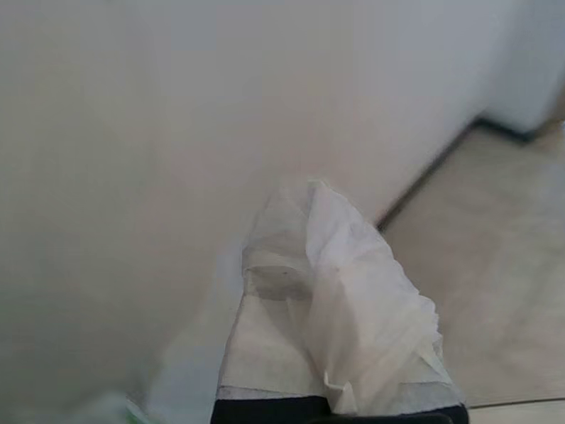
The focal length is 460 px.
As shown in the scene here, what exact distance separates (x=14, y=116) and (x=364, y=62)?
49.0cm

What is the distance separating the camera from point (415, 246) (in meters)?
1.144

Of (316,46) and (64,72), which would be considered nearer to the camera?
(64,72)

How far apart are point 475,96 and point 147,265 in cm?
117.6

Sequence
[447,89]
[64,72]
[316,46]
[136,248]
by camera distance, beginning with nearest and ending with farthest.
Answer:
[64,72] < [136,248] < [316,46] < [447,89]

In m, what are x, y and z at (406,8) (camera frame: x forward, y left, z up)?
(0.684, -0.178, 0.295)

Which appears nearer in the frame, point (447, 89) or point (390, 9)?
point (390, 9)

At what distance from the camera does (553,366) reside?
937 millimetres

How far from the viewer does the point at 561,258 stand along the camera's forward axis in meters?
1.140

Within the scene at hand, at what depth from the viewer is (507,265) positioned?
1117 mm

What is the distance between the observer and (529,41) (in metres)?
1.312

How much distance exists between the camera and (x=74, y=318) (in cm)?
42.0

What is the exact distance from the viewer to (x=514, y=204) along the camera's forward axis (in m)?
1.268

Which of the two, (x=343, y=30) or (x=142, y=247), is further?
(x=343, y=30)

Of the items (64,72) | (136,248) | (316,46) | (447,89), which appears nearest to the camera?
(64,72)

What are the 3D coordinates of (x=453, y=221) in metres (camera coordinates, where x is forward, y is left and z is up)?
(1.213, -0.440, -0.025)

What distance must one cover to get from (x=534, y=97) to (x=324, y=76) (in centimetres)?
106.0

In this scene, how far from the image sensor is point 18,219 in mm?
323

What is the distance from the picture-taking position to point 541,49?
130.7 cm

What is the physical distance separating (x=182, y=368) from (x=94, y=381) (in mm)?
173

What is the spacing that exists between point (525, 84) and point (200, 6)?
128.4 centimetres

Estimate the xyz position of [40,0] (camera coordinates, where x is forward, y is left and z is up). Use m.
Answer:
(0.267, 0.143, 0.124)

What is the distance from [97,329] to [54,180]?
18.6cm
